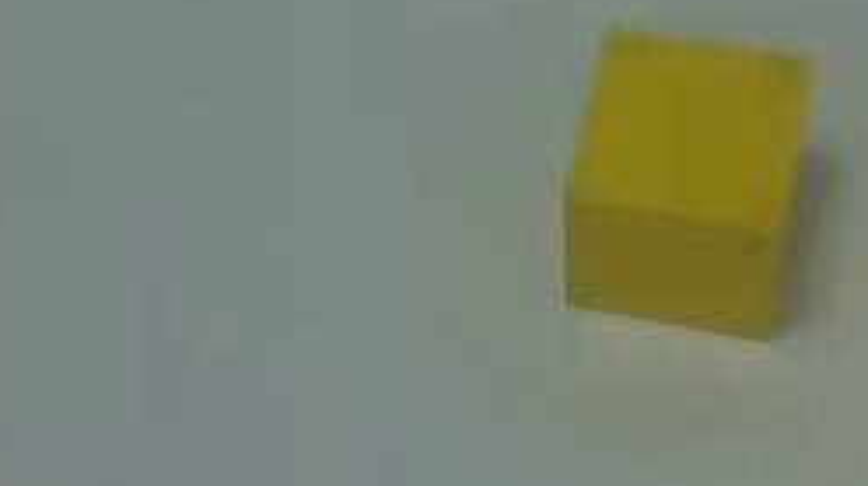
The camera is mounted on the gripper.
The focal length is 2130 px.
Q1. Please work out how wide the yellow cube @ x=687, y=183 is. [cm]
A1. 4.1 cm.

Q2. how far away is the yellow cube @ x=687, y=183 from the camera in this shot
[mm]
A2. 388 mm.

